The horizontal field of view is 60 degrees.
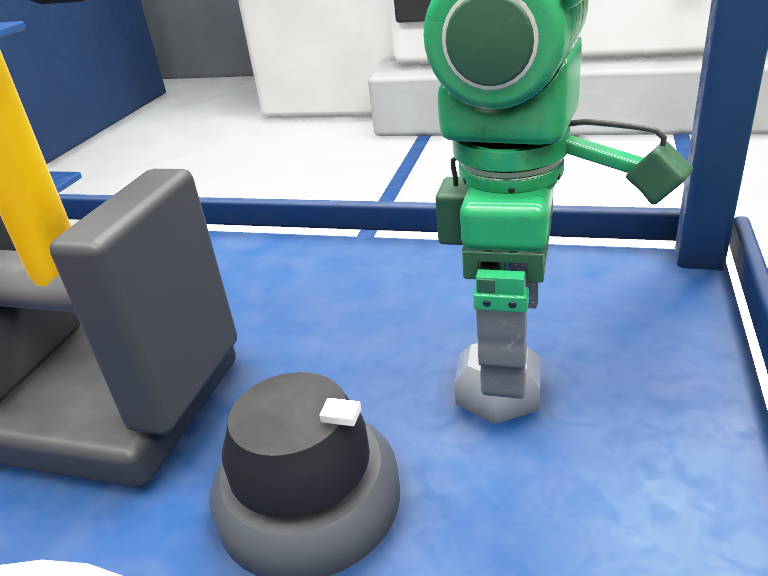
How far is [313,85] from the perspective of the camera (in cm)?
381.6

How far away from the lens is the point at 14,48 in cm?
349.3

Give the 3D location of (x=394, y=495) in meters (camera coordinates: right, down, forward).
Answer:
(0.007, 0.138, 0.444)

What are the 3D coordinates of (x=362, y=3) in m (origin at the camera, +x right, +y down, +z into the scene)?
(-0.112, -1.487, 3.494)

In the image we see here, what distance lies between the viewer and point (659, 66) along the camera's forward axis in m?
3.036

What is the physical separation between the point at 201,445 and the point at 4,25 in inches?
98.64

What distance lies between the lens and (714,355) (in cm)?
55.3

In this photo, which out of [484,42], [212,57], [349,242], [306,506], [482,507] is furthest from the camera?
[212,57]

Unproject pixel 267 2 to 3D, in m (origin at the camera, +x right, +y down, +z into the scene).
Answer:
(-0.631, -1.548, 3.624)

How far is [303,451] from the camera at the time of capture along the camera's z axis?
1.304 ft

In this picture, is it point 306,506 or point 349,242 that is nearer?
point 306,506

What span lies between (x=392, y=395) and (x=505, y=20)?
0.322 m

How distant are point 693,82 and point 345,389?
2998 millimetres

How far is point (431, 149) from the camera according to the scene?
131.55 inches

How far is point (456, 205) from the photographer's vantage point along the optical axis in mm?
420

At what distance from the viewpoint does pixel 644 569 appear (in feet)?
1.315

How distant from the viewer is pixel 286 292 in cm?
70.7

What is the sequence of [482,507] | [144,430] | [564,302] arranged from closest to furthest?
1. [482,507]
2. [144,430]
3. [564,302]

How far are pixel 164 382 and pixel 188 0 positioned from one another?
4911mm

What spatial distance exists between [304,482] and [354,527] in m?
0.046

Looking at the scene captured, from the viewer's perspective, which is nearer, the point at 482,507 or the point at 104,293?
the point at 104,293

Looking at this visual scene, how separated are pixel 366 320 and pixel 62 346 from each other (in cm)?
27.5

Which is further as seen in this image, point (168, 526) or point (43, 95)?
point (43, 95)
